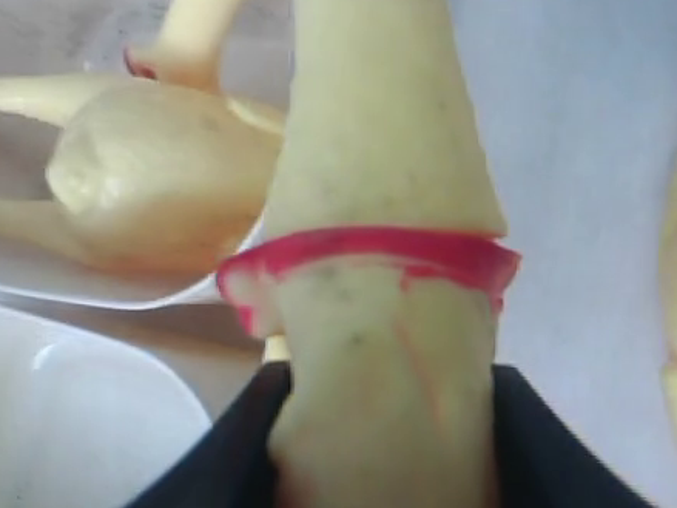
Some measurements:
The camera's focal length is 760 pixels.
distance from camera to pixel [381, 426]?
9.4 cm
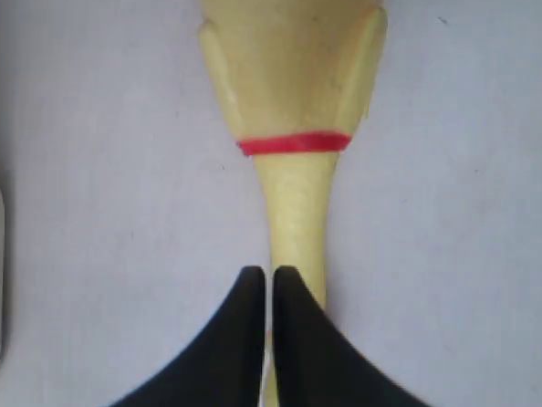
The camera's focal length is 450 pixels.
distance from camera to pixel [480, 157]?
23.1 cm
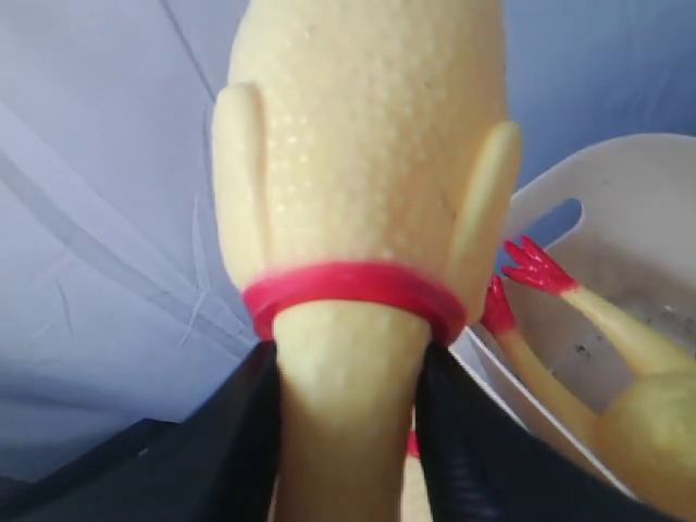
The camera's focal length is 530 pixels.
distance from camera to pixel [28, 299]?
47.2 cm
